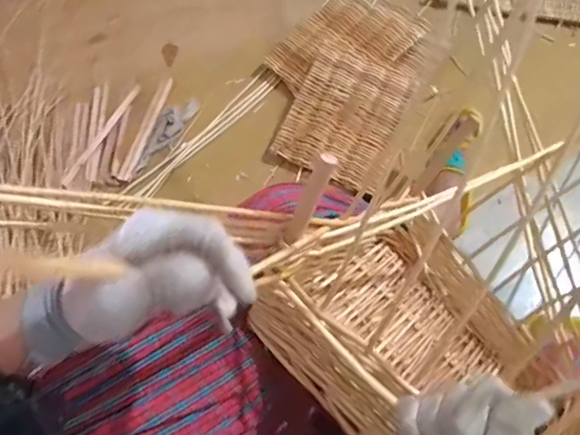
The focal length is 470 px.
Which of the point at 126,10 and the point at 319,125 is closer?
the point at 319,125

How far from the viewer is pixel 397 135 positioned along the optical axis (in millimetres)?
1007

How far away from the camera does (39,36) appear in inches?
48.59

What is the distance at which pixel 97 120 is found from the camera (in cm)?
108.3

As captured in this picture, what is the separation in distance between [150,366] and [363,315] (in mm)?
238

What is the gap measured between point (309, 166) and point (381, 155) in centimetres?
15.8

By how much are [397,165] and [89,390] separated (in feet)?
2.440

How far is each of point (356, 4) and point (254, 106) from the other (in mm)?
397

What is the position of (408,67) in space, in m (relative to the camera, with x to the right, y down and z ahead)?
(0.270, -0.342, 1.057)

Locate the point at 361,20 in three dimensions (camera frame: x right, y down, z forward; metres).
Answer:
(0.175, -0.485, 1.139)

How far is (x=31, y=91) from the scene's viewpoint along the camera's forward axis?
1.119 m

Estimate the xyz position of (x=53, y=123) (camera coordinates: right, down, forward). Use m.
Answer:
(-0.548, -0.220, 1.124)

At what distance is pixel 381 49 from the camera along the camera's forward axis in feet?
3.520

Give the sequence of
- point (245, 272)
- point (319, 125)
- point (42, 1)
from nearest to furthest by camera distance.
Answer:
point (245, 272)
point (319, 125)
point (42, 1)

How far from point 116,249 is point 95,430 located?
21.5cm

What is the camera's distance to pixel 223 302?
0.336 metres

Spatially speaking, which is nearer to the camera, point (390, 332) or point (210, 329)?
point (210, 329)

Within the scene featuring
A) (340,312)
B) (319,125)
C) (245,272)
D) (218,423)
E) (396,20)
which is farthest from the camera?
(396,20)

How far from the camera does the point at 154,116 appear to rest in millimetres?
1097

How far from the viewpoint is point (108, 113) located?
3.580 ft

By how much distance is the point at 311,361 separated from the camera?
466 mm

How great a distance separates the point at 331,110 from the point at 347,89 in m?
0.058

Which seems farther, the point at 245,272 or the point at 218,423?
the point at 218,423
